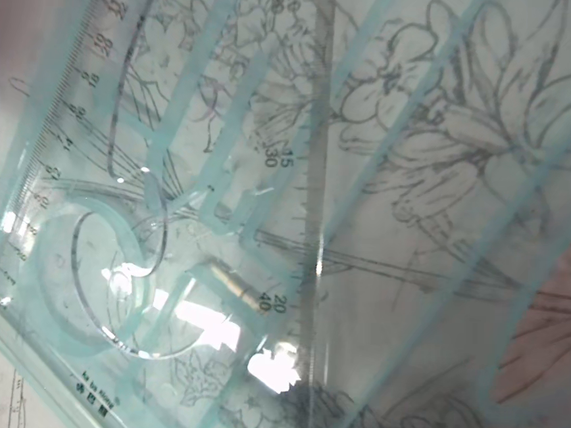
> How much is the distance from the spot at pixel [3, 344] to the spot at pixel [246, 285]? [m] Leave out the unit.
0.106
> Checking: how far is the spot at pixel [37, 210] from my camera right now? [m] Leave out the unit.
0.144
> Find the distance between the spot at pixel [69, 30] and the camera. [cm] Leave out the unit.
13.6
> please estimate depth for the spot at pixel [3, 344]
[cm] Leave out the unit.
15.3
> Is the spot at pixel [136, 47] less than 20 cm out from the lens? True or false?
true
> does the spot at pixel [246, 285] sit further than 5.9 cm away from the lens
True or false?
true
